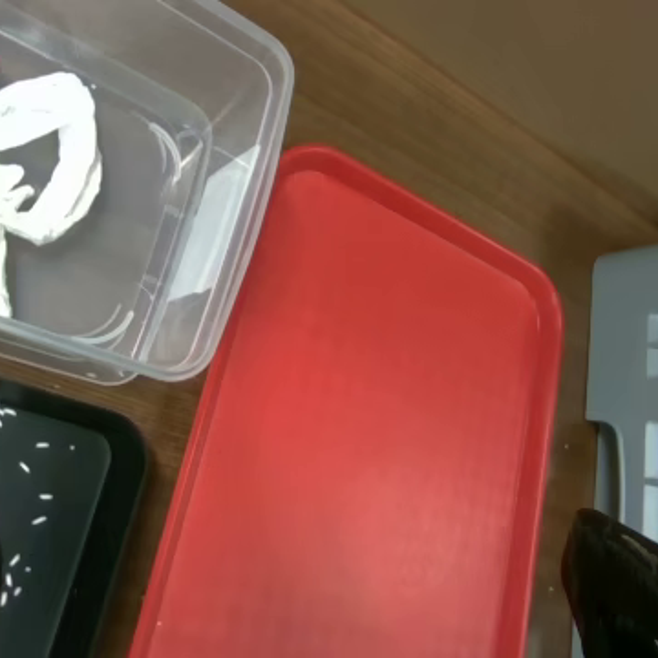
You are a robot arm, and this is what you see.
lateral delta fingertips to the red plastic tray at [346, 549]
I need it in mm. right by 44
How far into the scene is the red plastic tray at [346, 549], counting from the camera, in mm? 395
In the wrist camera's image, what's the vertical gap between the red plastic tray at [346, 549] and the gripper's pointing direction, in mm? down by 232
